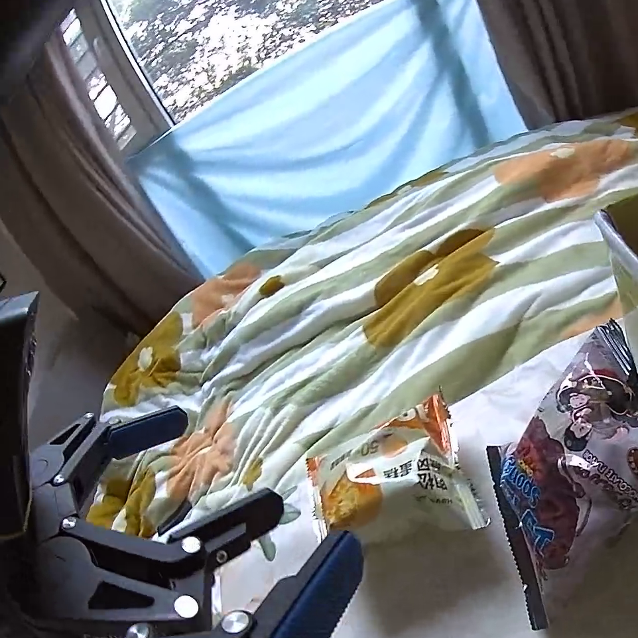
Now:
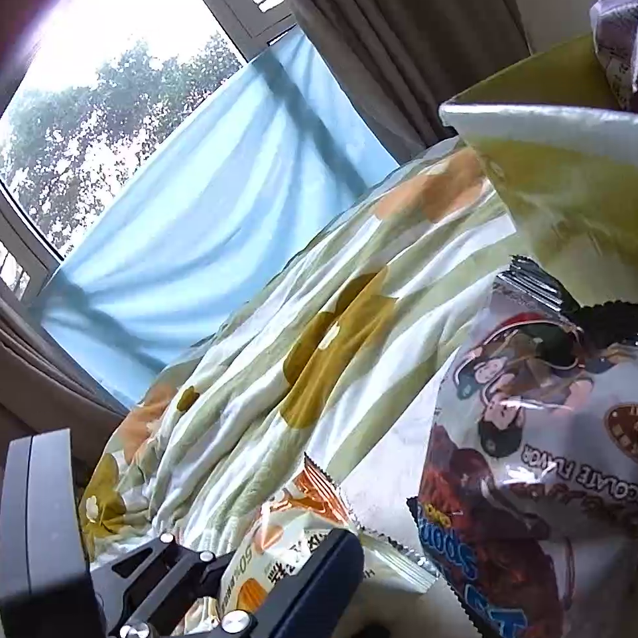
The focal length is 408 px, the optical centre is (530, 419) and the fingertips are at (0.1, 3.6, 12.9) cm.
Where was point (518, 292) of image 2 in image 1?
[606, 349]
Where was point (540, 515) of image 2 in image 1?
[582, 485]
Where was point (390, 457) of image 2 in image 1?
[477, 411]
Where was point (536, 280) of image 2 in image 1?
[619, 343]
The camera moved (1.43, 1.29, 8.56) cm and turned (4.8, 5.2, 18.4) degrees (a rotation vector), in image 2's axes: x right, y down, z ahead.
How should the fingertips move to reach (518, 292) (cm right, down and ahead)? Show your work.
Same point in image 1: (606, 349)
Lens distortion: small
Without the rotation = (606, 349) rotated by (-4.8, -5.2, -18.4) degrees = (548, 370)
Parallax in y = 370 - 292 = 78 px
Pixels from centre = 370 - 419 = -49 px
Depth = (focal length · move down - pixels from centre · move ahead) / parallax = (408 · 1.29 - (-49) · 8.56) / 78 = (526.32 - (-419.44)) / 78 = 945.76 / 78 = 12.1 cm
Right of the camera = (x - centre x) · depth / focal length = (518 - 530) · 12.1 / 408 = -0.4 cm
Down from the camera = (y - centre y) · depth / focal length = (292 - 419) · 12.1 / 408 = -3.8 cm
From the fingertips = (right, down, depth) - fingertips = (-0.4, -3.8, 12.1) - (0.1, 3.6, 12.9) = (-0.5, -7.4, -0.8) cm
Between the fingers? no
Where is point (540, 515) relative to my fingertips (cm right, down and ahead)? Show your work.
Same point in image 1: (582, 485)
Lens distortion: small
Without the rotation = (582, 485) rotated by (-4.8, -5.2, -18.4) degrees = (570, 505)
Parallax in x = 570 - 540 = 30 px
Pixels from centre = 570 - 530 = 40 px
Depth = (focal length · move right - pixels from centre · move ahead) / parallax = (408 · 1.43 - 40 · 8.56) / 30 = (583.44 - 342.4) / 30 = 241.04 / 30 = 8.0 cm
Right of the camera = (x - centre x) · depth / focal length = (540 - 530) · 8.0 / 408 = 0.2 cm
Down from the camera = (y - centre y) · depth / focal length = (515 - 419) · 8.0 / 408 = 1.9 cm
From the fingertips = (right, down, depth) - fingertips = (0.2, 1.9, 8.0) - (0.1, 3.6, 12.9) = (0.1, -1.7, -4.9) cm
Between the fingers? no
